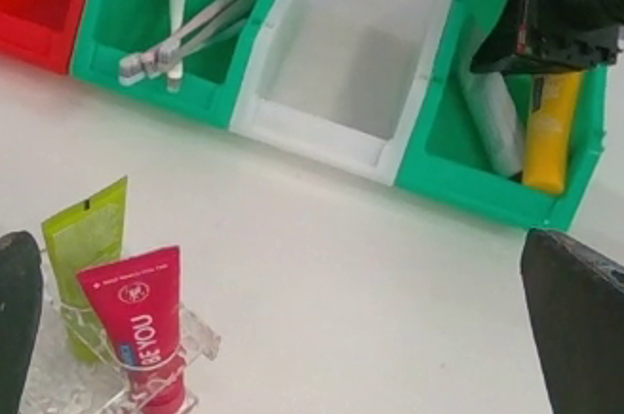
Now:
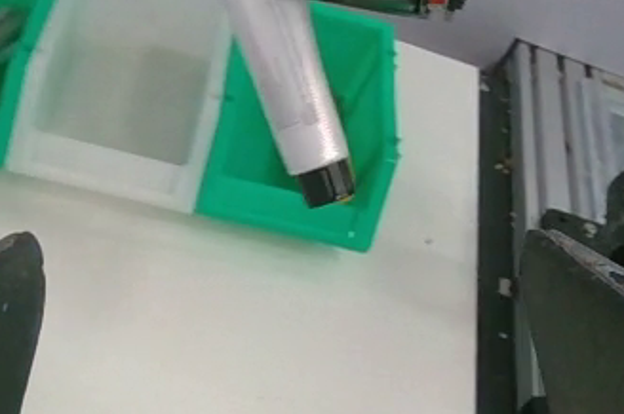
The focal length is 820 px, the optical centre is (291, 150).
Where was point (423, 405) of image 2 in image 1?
hidden
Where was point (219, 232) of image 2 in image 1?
[417, 206]
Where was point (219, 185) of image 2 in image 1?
[421, 162]
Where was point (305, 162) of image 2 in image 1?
[503, 147]
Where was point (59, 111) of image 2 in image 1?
[280, 81]
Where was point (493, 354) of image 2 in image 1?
out of view
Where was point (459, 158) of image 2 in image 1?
out of view
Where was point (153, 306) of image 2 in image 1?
[348, 267]
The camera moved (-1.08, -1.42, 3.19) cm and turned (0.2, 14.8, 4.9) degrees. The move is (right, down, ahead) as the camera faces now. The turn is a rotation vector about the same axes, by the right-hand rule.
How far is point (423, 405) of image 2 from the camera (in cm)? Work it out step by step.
Same point in image 1: hidden, so can't triangulate
Depth ≈ 51.9 cm
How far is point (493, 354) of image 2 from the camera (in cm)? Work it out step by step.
Same point in image 1: out of view, so can't triangulate
Depth ≈ 56.2 cm
